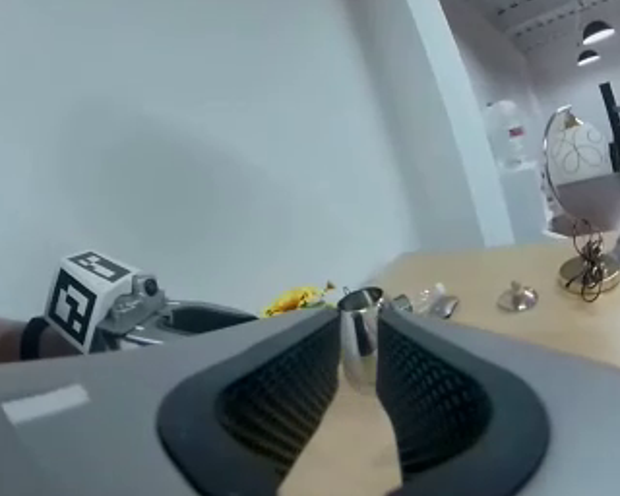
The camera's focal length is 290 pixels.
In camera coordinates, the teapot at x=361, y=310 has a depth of 20.9 in.
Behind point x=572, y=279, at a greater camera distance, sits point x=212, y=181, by 10.7 in.
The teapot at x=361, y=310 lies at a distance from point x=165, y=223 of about 19.9 in.
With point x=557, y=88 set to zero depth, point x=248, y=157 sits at -110.8 in.
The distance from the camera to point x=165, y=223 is 27.8 in.
